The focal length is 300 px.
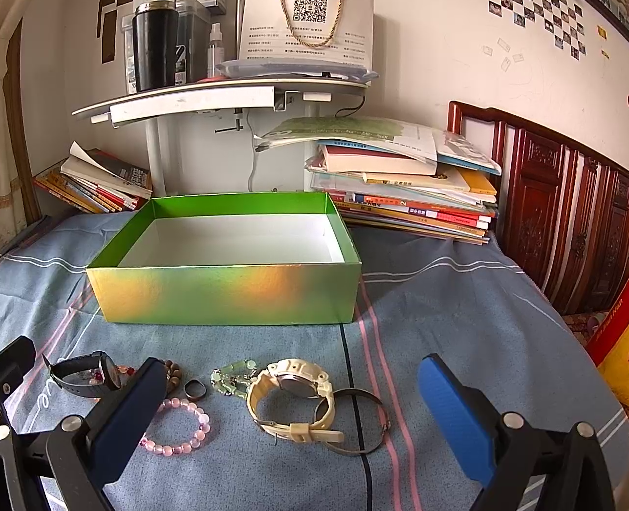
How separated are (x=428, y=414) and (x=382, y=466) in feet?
0.211

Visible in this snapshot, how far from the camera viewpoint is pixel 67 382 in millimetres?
195

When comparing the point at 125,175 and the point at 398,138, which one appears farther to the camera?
the point at 125,175

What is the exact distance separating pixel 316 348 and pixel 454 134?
1.668 ft

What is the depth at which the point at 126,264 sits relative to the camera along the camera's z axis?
32.7 cm

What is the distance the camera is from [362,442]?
0.192 meters

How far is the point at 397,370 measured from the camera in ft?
0.837

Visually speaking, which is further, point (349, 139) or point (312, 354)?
point (349, 139)

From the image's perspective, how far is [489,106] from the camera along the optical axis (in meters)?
0.601

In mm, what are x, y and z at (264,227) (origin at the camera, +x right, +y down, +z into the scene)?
(-77, -43, 457)

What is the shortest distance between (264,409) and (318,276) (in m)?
0.125

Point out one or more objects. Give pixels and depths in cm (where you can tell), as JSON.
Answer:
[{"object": "pale green charm", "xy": [229, 380], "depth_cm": 23.1}, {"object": "thin metal bangle", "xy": [358, 418]}, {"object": "pink bead bracelet", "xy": [179, 426]}, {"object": "green box", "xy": [225, 291], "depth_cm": 27.0}, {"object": "dark ring", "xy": [194, 388]}, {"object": "cream watch", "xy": [292, 394], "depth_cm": 22.9}]

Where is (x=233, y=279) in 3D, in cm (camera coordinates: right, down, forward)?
(-7.2, 2.1, 26.4)

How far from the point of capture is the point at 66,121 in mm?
547

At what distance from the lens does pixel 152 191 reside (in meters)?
0.569

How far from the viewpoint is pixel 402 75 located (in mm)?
580

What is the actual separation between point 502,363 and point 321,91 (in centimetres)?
39.3

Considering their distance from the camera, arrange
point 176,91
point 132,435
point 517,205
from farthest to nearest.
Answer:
point 517,205, point 176,91, point 132,435
